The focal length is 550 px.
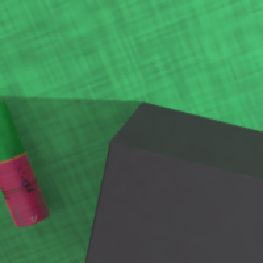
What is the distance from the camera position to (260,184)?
0.206 m

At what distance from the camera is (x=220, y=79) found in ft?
0.949

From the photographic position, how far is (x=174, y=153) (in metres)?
0.215

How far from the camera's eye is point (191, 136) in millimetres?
247

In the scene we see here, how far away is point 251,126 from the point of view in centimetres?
29.2

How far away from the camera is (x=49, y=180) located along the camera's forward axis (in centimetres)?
31.7

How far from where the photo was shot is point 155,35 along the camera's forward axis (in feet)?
0.950

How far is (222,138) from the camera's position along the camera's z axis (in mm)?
256

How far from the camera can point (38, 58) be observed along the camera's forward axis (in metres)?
0.302
